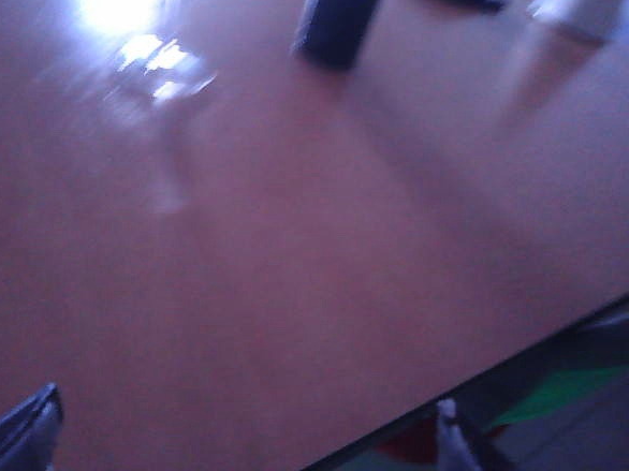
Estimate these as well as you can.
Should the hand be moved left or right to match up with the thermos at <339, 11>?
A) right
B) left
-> A
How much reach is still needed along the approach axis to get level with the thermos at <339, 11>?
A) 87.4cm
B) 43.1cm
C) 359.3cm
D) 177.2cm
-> B
